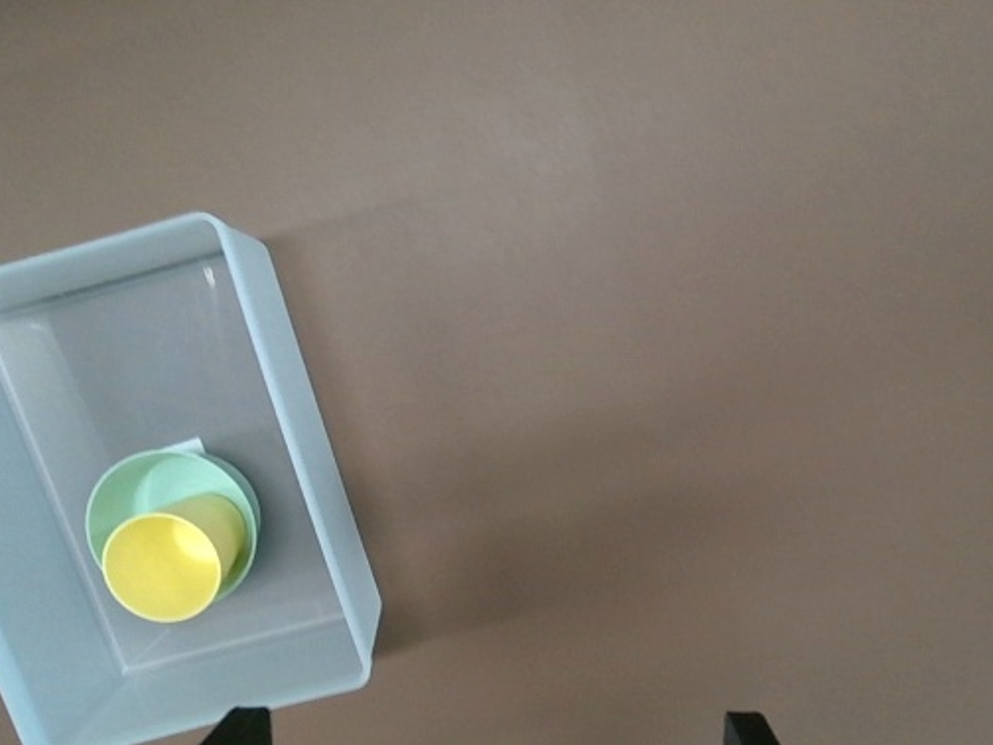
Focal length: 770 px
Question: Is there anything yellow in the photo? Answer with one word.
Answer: Yes

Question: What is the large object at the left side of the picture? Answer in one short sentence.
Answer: It is a light blue open plastic bin.

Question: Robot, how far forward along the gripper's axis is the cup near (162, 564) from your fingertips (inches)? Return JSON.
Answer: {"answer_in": 13.0}

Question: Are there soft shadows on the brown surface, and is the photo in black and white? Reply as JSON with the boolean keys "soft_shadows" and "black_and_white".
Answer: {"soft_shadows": true, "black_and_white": false}

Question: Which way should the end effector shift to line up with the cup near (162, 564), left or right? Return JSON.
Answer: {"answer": "left"}

